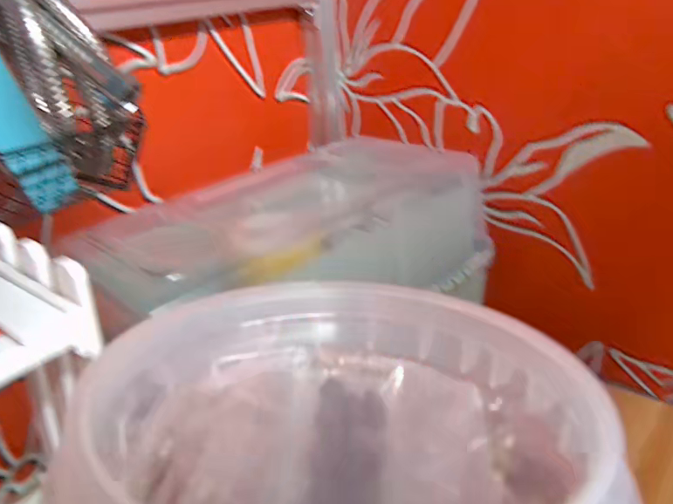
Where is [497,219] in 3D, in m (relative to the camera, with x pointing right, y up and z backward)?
(0.197, 0.040, -0.717)

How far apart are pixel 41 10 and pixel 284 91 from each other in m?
0.456

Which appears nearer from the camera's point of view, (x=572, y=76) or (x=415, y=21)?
(x=572, y=76)

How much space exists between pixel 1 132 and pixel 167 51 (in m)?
0.293

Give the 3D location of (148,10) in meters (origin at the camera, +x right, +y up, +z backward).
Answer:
(-0.190, 0.231, -0.576)

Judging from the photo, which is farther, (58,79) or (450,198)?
(450,198)

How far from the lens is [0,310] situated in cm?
25.6

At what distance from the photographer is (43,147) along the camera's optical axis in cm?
37.5

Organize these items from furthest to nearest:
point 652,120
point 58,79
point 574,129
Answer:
point 574,129
point 652,120
point 58,79

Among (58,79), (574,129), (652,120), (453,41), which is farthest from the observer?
(453,41)

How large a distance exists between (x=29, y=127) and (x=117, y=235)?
165 mm

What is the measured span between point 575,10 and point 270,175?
35.8cm

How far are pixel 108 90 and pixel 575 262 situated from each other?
533mm

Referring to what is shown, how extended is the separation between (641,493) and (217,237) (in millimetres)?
403

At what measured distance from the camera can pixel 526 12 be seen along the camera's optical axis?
24.24 inches

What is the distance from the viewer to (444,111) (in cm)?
71.8

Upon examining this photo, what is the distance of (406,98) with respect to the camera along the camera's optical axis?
2.451ft

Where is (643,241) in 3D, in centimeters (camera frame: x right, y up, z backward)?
(32.0, 1.2, -61.6)

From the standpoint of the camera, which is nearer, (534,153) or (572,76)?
(572,76)

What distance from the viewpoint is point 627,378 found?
680 millimetres

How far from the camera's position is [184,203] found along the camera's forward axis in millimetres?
588

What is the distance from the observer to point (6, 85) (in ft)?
1.177

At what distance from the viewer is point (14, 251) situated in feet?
0.970
